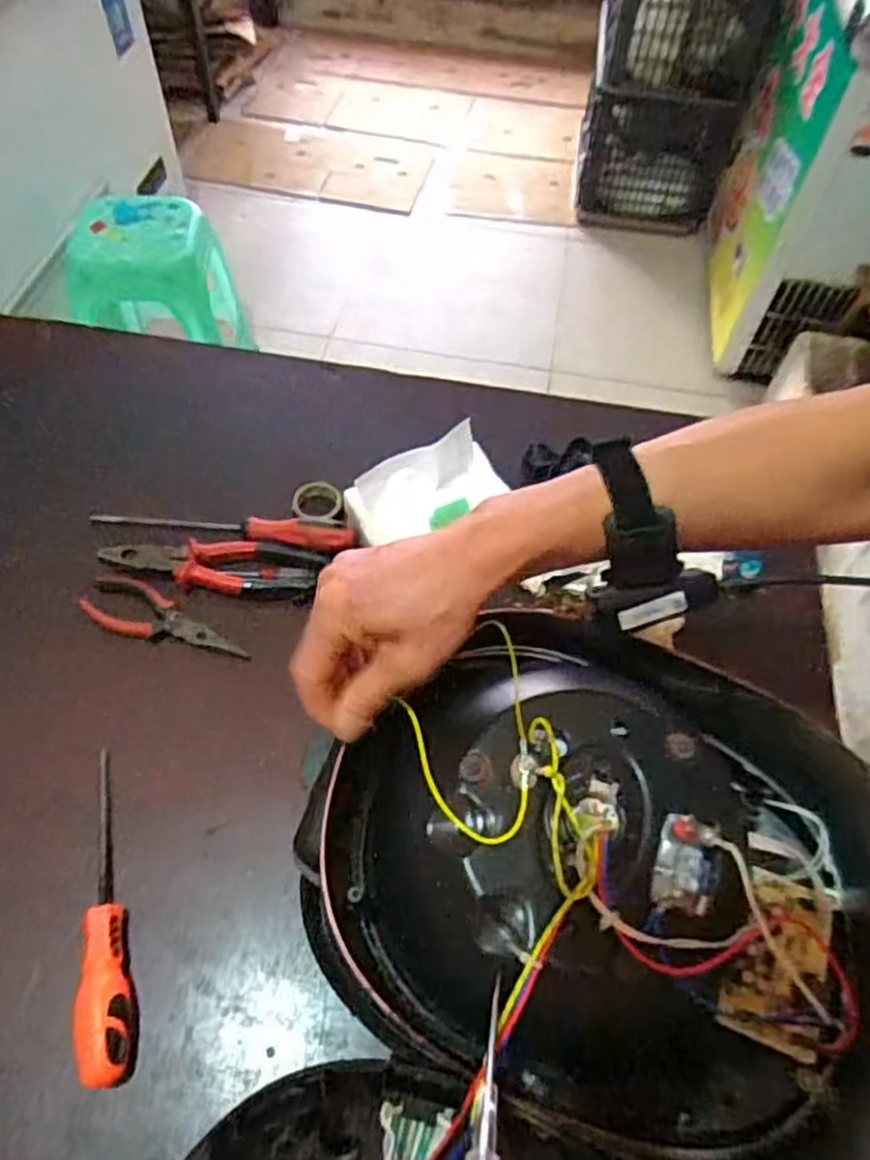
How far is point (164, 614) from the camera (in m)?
0.646
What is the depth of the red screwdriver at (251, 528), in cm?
70.2
